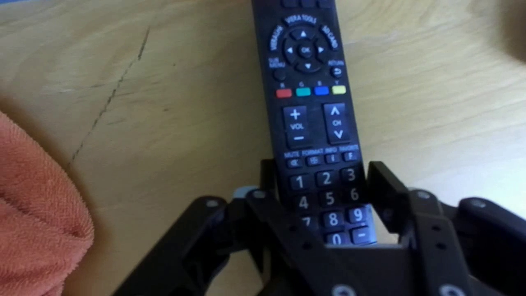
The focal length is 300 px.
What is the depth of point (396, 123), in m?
0.19
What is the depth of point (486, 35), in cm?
19.6
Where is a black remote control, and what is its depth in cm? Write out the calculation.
Position in the image: (302, 60)
Edges: (270, 129), (353, 114)
Apparent span = sqrt((353 - 270)**2 + (129 - 114)**2) = 84 px
Real span ~ 4.6 cm
Distance = focal length * real span / apparent span = 300 * 4.6 / 84 = 16.4 cm
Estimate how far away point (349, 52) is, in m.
0.20
